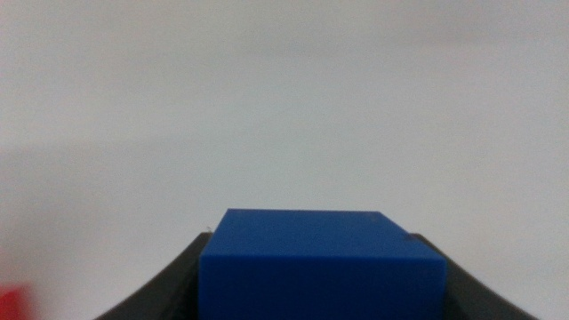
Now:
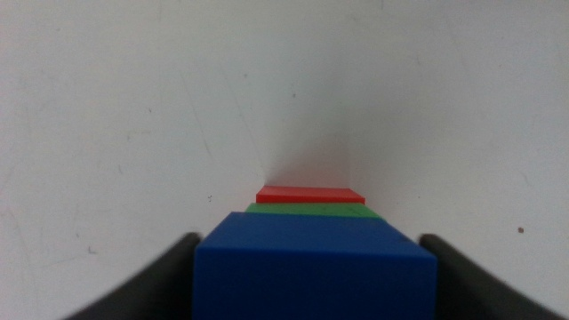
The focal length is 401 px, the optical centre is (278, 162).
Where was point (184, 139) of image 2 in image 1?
out of view
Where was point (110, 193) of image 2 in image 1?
out of view
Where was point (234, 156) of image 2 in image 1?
out of view
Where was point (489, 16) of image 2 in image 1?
[144, 125]
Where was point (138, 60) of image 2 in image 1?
out of view
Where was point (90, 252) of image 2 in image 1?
out of view
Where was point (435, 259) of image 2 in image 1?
on the gripper
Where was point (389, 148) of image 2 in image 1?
[61, 250]
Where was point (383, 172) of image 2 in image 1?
[57, 272]
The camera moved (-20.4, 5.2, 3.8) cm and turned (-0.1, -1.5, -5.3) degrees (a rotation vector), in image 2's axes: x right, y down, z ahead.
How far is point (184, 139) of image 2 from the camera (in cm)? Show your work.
Same point in image 1: out of view, so can't triangulate
Depth ≈ 22.6 cm
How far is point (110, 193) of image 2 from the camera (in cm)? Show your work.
Same point in image 1: out of view, so can't triangulate
Depth ≈ 22.3 cm
